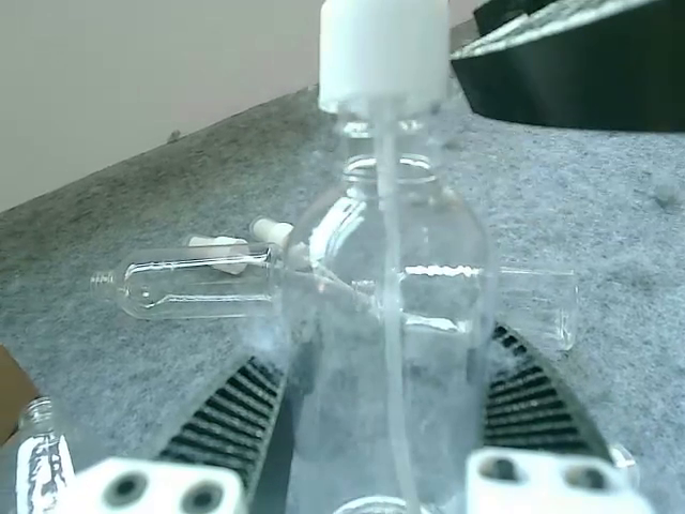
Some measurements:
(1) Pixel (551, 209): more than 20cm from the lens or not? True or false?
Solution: True.
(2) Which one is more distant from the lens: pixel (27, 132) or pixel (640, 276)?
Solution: Pixel (27, 132).
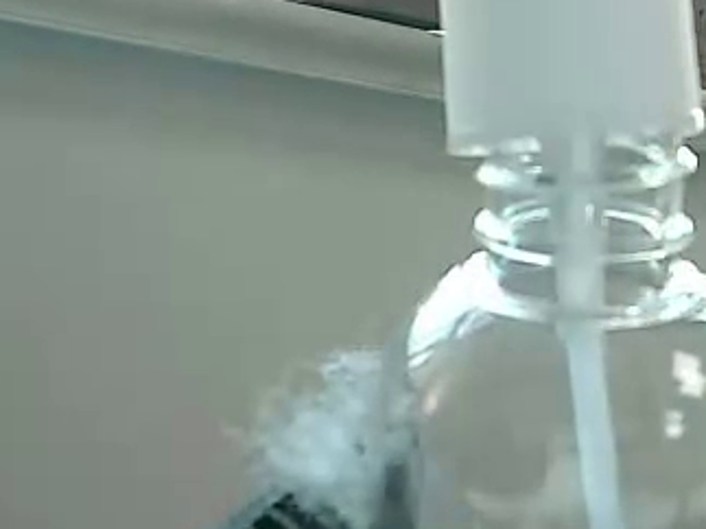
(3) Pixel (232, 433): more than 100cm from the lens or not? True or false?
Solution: False.
